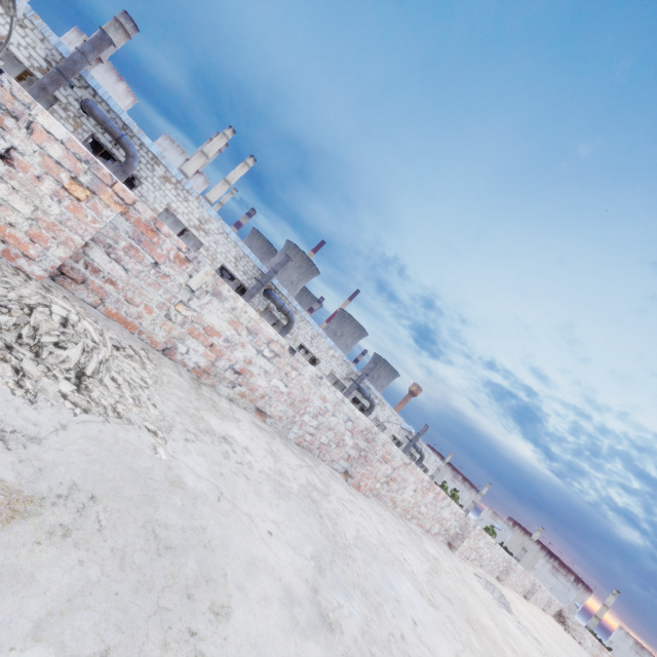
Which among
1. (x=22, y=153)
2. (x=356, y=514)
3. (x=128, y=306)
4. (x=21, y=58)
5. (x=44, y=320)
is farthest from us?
(x=21, y=58)

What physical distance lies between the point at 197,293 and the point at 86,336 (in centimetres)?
112

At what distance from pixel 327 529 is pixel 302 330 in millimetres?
24220

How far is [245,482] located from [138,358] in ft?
3.73

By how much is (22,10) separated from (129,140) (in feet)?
31.6

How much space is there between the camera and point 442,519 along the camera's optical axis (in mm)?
6613

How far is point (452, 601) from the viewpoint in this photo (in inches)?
148

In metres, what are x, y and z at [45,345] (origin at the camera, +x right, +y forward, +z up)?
(-1.30, 1.50, -0.08)

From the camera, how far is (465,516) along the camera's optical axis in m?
7.11

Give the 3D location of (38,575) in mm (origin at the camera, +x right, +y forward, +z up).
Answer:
(-720, 815, -613)

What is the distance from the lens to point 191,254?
8.55 feet

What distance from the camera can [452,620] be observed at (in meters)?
3.18

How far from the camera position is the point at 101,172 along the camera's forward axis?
79.3 inches

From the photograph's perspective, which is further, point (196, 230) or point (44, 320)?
point (196, 230)

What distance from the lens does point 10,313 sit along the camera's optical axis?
4.63 feet

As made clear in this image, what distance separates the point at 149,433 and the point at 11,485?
0.75m

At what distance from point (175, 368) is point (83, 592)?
6.69 ft

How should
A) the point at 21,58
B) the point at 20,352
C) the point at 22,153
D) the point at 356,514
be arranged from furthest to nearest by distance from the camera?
1. the point at 21,58
2. the point at 356,514
3. the point at 22,153
4. the point at 20,352

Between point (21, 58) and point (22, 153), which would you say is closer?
point (22, 153)

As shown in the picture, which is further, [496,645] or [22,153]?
[496,645]

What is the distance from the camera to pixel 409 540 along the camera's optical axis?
4574 millimetres

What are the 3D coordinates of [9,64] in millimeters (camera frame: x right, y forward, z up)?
(-18315, 18875, 15188)

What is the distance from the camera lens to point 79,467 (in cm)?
117
